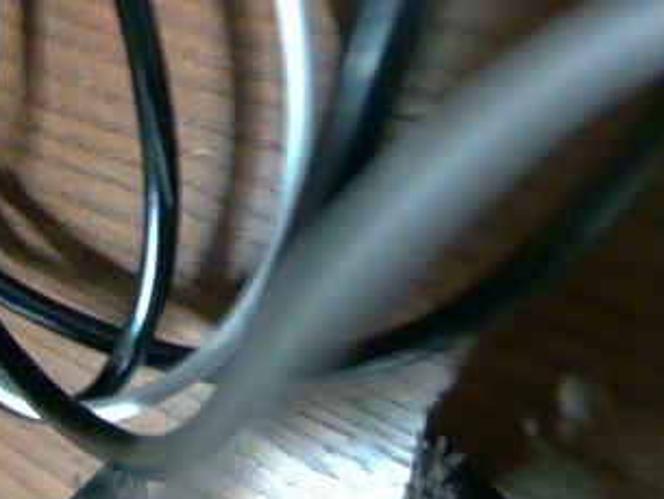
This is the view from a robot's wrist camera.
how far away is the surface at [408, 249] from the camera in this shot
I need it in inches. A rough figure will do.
Approximately 3 inches
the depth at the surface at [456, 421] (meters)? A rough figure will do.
Approximately 0.09 meters
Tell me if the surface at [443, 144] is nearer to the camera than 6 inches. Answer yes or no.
Yes
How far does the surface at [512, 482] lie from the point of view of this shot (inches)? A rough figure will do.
Approximately 4 inches
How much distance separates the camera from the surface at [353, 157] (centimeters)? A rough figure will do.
Approximately 9 centimeters
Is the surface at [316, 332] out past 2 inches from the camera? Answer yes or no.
Yes
